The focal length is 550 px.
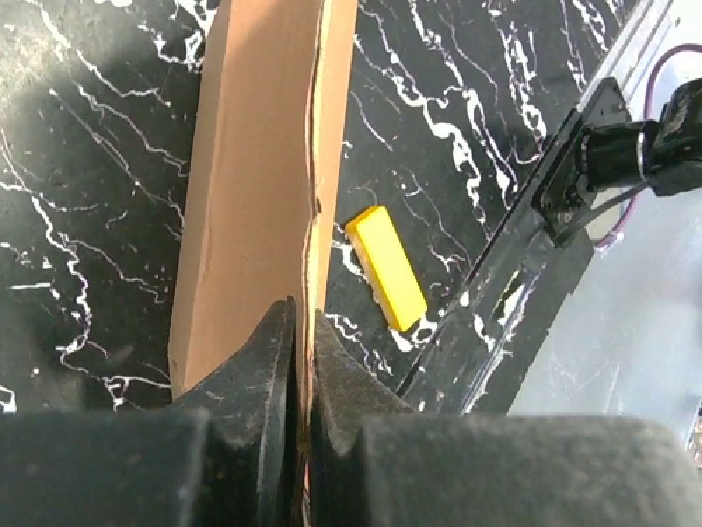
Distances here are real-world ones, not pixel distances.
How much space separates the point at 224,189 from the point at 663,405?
28.49 inches

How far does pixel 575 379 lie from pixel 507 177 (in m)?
0.232

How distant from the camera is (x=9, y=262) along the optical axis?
244 millimetres

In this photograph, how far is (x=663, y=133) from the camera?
0.491 m

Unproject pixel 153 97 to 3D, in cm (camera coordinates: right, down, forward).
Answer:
(-10.6, -8.9, 28.5)

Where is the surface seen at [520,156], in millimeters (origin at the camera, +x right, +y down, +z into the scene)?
(152, -97, 507)

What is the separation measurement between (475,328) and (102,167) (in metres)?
0.327

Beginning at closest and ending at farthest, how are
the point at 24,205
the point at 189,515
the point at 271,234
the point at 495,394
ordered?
1. the point at 189,515
2. the point at 271,234
3. the point at 24,205
4. the point at 495,394

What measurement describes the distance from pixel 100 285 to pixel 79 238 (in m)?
0.026

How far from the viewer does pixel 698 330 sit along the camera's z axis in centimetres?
79.6

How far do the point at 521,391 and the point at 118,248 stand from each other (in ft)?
1.277

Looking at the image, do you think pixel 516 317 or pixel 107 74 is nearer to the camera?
pixel 107 74

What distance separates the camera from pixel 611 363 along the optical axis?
24.92 inches

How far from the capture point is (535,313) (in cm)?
53.0

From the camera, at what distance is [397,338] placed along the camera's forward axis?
412mm

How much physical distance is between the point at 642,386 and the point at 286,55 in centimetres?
65.1

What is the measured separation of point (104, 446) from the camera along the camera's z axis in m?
0.031

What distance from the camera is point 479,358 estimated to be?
18.90 inches

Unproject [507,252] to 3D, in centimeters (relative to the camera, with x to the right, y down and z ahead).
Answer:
(13.9, -1.0, 50.1)

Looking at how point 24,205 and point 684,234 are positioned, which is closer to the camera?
point 24,205

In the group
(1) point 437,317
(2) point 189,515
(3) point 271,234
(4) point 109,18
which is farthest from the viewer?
(1) point 437,317

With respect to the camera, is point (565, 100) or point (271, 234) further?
point (565, 100)

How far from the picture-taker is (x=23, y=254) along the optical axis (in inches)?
9.73
